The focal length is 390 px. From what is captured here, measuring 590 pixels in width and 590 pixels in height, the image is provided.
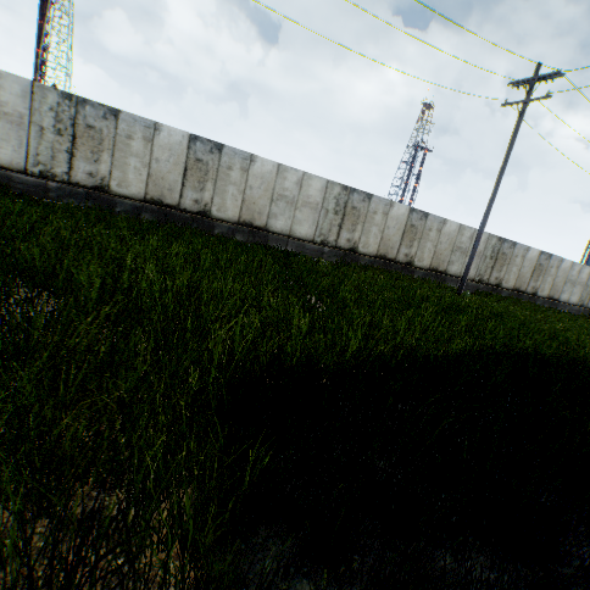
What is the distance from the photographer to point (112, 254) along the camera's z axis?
6685 millimetres

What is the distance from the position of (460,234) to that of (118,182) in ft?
56.2

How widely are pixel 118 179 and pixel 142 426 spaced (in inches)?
585

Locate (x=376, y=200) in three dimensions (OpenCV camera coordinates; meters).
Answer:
(4.04, -4.61, 19.20)

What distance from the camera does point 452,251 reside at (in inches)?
859

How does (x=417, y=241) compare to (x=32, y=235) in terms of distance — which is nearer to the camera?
(x=32, y=235)

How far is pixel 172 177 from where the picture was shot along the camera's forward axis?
15779 mm

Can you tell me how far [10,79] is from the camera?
529 inches

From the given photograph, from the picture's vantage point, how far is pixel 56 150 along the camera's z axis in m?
14.3

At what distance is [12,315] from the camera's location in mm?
3847

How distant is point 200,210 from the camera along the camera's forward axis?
54.0 ft

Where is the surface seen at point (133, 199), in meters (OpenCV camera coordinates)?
(-6.07, -3.59, 15.50)

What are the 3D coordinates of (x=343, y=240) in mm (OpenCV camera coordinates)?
(2413, -2623, 19142)

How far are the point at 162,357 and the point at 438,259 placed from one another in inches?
808

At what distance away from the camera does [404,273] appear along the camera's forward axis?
19.3 m

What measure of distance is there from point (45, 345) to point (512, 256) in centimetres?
2587

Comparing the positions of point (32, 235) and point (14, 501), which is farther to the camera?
point (32, 235)

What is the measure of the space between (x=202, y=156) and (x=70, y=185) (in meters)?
4.81

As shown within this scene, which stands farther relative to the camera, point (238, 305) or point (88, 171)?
point (88, 171)

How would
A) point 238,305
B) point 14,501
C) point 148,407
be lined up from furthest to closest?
point 238,305
point 148,407
point 14,501

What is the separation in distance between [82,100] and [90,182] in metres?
2.64

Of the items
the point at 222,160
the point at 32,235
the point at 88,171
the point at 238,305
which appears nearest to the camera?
the point at 238,305

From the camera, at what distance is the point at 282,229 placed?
17.9 metres
